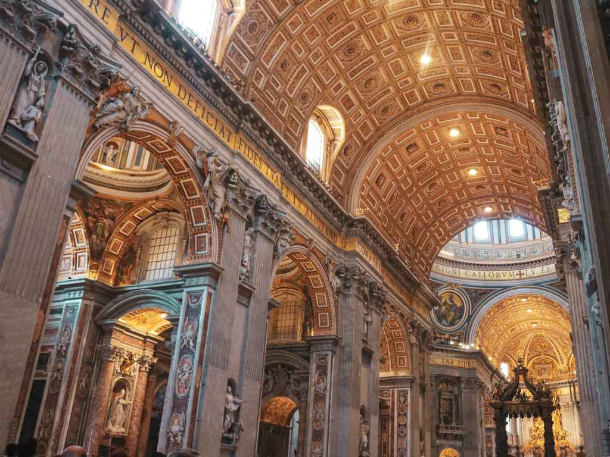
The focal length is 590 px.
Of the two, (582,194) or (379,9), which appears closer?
(582,194)

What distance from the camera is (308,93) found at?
16703 millimetres

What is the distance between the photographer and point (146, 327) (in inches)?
612

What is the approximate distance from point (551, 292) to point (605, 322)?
1302 inches

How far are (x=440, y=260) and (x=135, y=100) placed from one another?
94.9 ft

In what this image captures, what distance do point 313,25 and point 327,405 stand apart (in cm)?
1018

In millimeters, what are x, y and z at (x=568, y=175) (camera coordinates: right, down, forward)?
(4967, -996, 11117)

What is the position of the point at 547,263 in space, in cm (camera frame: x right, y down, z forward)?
(1486, 214, 3612)

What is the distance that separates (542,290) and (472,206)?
44.8 ft

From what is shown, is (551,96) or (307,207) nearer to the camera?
(551,96)

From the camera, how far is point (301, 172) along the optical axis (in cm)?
1577

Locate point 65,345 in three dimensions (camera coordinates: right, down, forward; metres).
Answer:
(-5.52, 2.70, 13.55)

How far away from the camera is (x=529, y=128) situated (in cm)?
1788

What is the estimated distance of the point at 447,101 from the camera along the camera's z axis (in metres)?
19.5

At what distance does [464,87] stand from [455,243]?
20.9 meters

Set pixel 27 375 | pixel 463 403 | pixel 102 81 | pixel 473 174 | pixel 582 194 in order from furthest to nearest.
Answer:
pixel 463 403, pixel 473 174, pixel 102 81, pixel 27 375, pixel 582 194

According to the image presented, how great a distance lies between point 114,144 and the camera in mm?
15891

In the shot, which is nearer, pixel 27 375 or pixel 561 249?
pixel 27 375

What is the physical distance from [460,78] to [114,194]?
11.0m

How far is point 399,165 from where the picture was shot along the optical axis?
70.0ft

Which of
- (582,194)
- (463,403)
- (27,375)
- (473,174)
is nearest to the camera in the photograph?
(582,194)

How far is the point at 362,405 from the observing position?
17609 millimetres

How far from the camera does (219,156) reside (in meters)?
12.6
